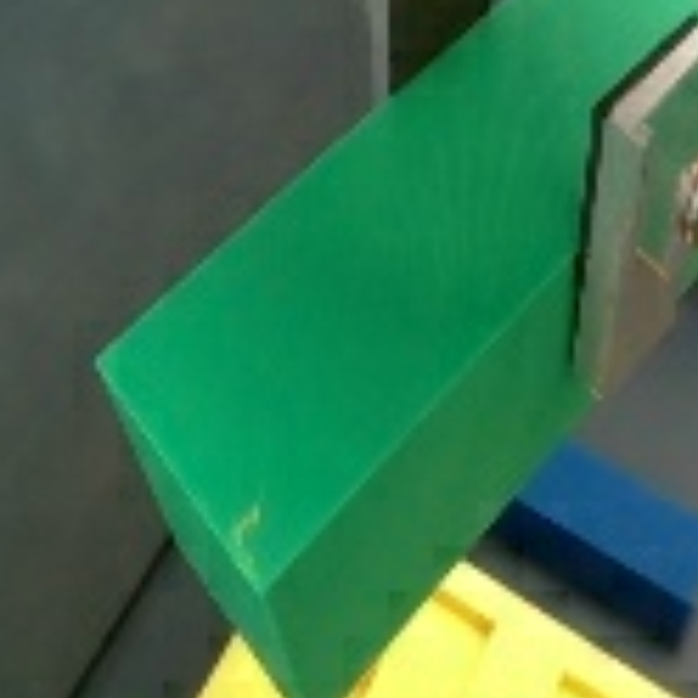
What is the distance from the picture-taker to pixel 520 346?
13.6 centimetres

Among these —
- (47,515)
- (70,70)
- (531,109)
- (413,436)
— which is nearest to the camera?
(413,436)

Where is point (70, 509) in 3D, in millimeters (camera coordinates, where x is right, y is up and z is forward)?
(-133, -59, 442)

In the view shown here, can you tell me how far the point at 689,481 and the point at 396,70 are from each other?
1.216ft

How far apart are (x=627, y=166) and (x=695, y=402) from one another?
41.3 cm

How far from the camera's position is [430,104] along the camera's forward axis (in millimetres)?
154

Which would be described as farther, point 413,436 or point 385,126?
point 385,126

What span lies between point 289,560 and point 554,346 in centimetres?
5.4

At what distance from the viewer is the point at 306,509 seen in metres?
0.120

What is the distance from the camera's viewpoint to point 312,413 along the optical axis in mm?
127

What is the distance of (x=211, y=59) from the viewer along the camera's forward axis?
0.513 metres

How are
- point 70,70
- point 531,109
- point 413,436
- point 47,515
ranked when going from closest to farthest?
1. point 413,436
2. point 531,109
3. point 47,515
4. point 70,70

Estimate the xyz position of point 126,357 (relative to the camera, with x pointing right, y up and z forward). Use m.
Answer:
(-0.032, -0.001, 0.133)

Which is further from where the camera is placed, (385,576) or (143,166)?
(143,166)

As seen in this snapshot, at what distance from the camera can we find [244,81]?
20.69 inches

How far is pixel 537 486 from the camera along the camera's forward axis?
1.421 ft

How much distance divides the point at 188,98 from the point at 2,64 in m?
0.095

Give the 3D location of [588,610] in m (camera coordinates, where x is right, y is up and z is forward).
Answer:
(0.123, -0.101, 0.437)

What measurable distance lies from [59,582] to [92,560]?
0.018 metres

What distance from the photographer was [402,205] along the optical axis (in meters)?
0.144

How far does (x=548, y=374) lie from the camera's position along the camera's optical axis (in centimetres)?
14.7
